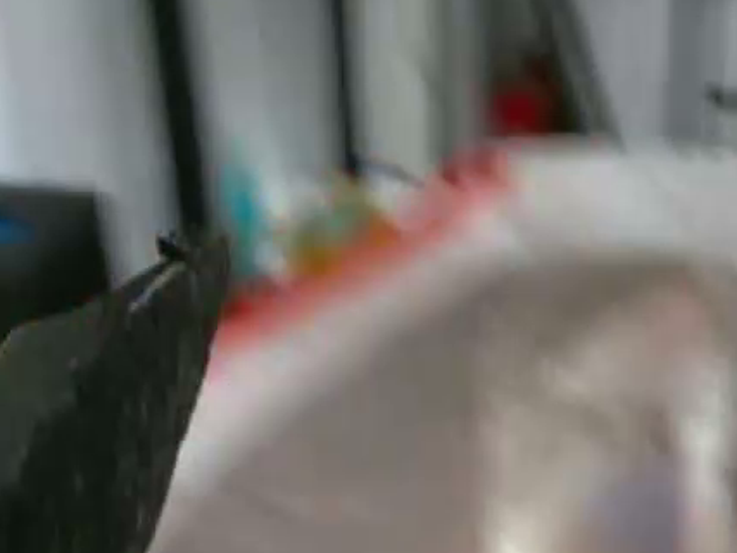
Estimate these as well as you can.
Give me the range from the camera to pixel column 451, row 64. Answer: about 208 centimeters
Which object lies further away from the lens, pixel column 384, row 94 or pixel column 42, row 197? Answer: pixel column 384, row 94
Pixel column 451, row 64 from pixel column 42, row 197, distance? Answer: about 140 centimeters
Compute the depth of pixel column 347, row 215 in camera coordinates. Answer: about 116 centimeters
